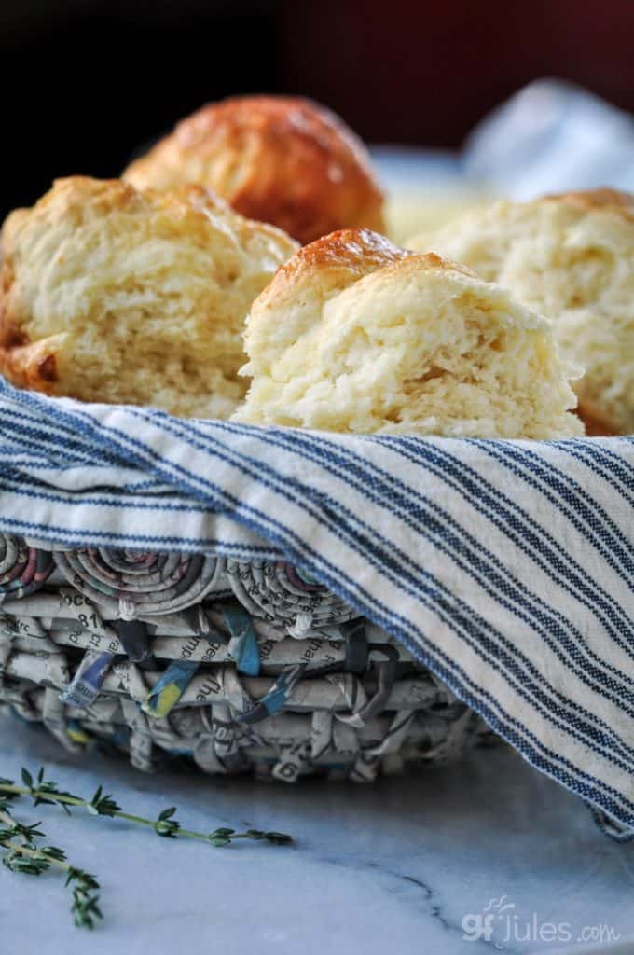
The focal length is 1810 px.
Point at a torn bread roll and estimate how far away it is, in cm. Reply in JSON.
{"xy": [401, 348], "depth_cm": 37.6}
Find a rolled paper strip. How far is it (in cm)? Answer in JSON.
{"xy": [143, 578], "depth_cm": 37.1}
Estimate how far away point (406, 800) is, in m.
0.418
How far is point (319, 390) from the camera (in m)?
0.384
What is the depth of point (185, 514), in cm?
36.3
